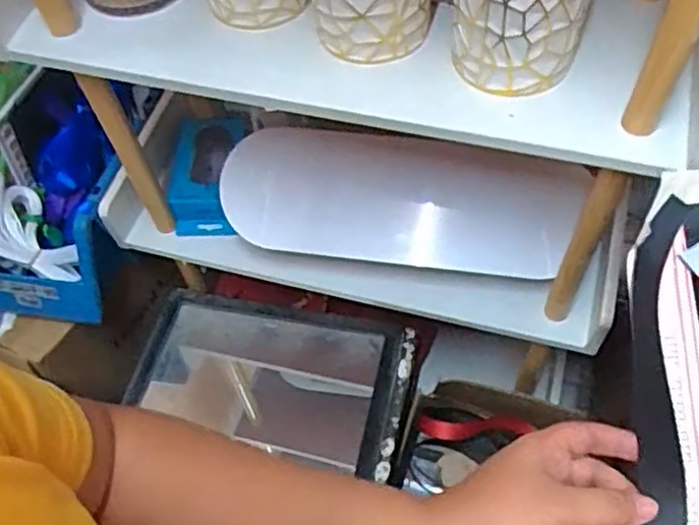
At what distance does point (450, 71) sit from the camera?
0.58 metres

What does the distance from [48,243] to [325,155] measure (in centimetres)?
41.3

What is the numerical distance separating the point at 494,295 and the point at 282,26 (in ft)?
1.24

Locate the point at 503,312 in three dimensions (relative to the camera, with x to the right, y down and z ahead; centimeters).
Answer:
(17.9, 5.9, 80.0)

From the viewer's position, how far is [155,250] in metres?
0.91

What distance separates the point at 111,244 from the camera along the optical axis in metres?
0.92

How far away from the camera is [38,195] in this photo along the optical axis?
96.0cm

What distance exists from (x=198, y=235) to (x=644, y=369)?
61.1cm

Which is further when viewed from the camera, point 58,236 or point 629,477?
point 58,236

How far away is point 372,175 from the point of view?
2.747 ft

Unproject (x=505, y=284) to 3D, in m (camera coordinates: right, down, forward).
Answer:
(0.182, 0.026, 0.804)

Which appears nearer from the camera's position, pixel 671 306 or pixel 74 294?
pixel 671 306

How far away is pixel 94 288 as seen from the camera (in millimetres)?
925

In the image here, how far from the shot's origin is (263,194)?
2.702ft

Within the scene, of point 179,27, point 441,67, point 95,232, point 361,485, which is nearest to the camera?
point 361,485

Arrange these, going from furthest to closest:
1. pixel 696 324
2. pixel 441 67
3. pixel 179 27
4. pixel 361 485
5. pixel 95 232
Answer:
1. pixel 95 232
2. pixel 179 27
3. pixel 441 67
4. pixel 696 324
5. pixel 361 485

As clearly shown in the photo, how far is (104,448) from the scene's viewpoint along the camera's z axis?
0.40m

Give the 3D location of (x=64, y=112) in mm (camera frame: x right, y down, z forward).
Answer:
(-402, -211, 1011)

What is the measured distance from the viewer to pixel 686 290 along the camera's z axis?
1.560 feet

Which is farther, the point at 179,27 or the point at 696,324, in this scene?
the point at 179,27

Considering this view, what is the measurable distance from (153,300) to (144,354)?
0.14m

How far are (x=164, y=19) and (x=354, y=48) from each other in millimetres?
194

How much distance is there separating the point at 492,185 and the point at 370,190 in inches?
5.71
